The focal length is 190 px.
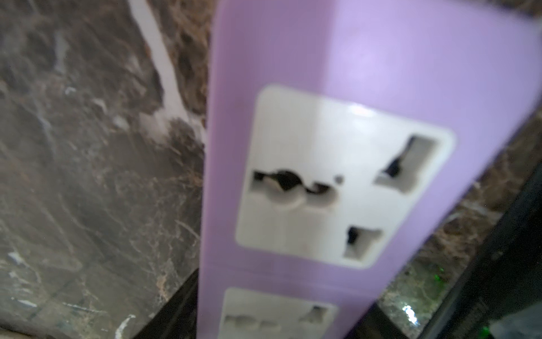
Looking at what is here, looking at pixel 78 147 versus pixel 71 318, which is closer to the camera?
pixel 78 147

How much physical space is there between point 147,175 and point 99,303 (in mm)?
107

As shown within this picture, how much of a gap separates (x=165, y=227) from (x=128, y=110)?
4.9 cm

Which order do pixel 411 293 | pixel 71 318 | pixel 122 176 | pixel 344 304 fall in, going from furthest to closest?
1. pixel 71 318
2. pixel 411 293
3. pixel 122 176
4. pixel 344 304

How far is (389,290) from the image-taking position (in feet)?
0.325

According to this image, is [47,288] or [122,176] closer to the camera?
[122,176]

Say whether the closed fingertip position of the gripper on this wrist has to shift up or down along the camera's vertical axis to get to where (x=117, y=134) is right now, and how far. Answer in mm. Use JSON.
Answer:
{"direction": "up", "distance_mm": 61}

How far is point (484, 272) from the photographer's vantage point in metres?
0.087

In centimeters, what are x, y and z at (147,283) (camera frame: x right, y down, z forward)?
(-6.9, 6.1, 10.6)

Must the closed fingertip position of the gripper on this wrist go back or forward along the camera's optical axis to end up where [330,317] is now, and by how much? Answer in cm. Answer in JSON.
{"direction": "back", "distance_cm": 3.7}

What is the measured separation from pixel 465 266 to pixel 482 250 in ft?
0.039

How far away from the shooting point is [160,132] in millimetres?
65

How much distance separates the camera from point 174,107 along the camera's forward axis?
0.061 m

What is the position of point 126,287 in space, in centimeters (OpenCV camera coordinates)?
(-8.3, 6.5, 10.9)

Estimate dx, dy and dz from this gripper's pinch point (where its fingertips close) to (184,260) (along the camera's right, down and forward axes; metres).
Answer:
(-0.043, -0.006, 0.001)

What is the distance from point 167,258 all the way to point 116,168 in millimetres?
49

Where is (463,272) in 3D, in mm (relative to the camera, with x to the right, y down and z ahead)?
(91, 47, 89)

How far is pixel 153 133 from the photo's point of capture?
0.065 metres

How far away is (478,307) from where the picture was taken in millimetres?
93

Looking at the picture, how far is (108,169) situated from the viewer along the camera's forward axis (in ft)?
0.239

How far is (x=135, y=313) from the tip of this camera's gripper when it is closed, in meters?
0.099

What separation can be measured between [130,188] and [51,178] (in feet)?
0.104

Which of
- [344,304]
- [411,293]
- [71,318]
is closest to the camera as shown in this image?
[344,304]

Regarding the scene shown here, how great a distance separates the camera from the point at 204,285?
0.054m

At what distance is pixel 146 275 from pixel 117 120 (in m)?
0.081

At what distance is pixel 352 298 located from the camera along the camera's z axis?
0.052 m
